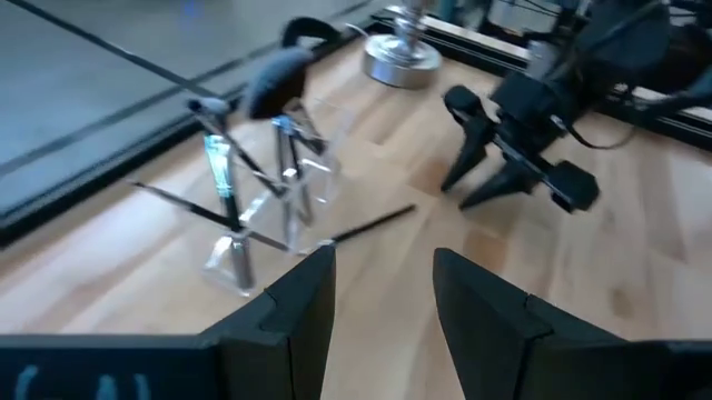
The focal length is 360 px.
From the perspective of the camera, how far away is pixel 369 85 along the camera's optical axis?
0.559 metres

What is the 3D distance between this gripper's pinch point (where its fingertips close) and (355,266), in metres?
0.215

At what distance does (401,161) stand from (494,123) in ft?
0.371

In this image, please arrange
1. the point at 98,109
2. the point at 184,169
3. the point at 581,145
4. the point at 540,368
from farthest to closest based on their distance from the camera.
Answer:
the point at 98,109 > the point at 581,145 > the point at 184,169 > the point at 540,368

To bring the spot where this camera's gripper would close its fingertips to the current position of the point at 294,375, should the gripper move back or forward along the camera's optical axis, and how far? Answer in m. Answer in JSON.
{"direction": "back", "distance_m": 0.050}

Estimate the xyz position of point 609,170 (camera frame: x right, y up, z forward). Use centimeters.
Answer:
(34.2, 4.5, 48.7)

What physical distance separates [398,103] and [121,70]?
210.6cm

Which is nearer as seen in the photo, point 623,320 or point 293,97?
point 293,97

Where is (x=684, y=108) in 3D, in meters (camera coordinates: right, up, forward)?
(0.516, 0.151, 0.564)

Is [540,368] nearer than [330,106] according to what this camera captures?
Yes

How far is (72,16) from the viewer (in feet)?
7.700

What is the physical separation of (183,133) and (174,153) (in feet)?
0.092

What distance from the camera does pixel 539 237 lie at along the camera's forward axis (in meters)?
0.379

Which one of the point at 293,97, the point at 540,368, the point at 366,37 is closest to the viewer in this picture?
the point at 540,368

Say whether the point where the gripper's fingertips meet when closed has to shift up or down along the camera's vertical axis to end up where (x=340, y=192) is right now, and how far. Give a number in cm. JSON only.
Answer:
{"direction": "up", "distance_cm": 3.1}

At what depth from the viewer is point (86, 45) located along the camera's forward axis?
2.136 metres

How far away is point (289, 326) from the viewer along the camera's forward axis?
0.197 feet

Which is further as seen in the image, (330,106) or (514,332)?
(330,106)

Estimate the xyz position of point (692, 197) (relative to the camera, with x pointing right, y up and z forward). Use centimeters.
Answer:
(44.2, 0.9, 47.2)

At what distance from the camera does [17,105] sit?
1673 millimetres

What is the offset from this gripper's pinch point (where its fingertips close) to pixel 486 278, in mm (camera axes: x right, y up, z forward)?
(20, 2, -25)

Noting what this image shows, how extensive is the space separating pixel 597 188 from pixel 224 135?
1.033 feet

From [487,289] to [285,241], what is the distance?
0.270 m

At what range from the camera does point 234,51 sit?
7.675ft

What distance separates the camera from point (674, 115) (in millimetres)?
594

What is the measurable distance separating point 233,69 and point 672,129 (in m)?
2.149

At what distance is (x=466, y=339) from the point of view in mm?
83
